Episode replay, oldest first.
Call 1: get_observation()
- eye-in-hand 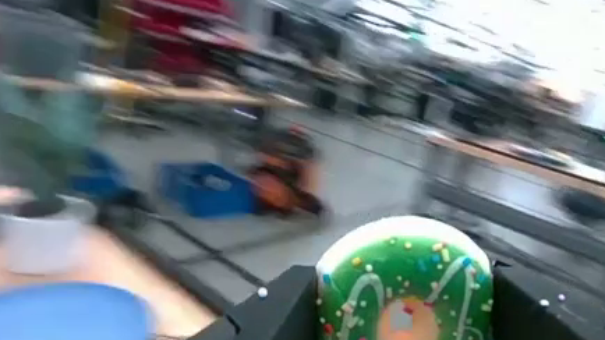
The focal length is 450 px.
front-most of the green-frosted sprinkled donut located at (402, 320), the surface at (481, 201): the green-frosted sprinkled donut located at (402, 320)
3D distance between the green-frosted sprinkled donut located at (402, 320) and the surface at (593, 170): 9 ft
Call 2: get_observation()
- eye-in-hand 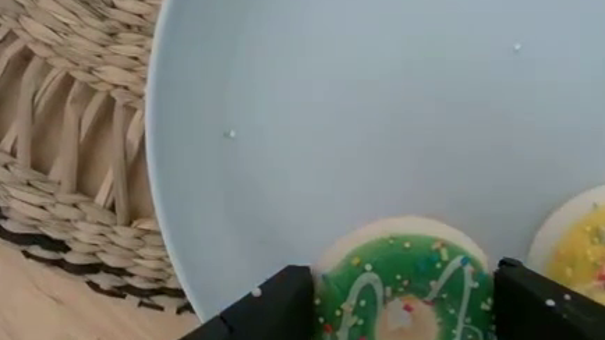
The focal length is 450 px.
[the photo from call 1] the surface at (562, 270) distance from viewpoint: 8 ft
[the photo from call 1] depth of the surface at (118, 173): 10 ft
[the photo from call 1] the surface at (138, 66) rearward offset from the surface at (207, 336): 10 ft
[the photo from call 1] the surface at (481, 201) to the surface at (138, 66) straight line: 7 ft
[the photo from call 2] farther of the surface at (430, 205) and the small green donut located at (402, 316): the surface at (430, 205)
